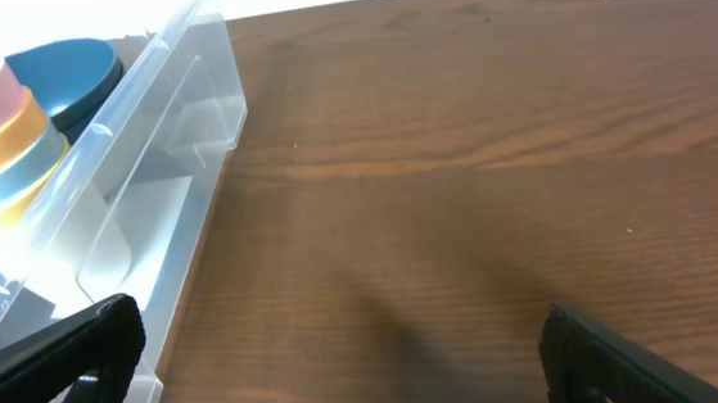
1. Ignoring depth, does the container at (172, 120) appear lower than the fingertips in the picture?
No
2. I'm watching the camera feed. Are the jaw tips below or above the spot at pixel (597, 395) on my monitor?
Above
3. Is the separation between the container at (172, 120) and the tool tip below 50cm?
Yes
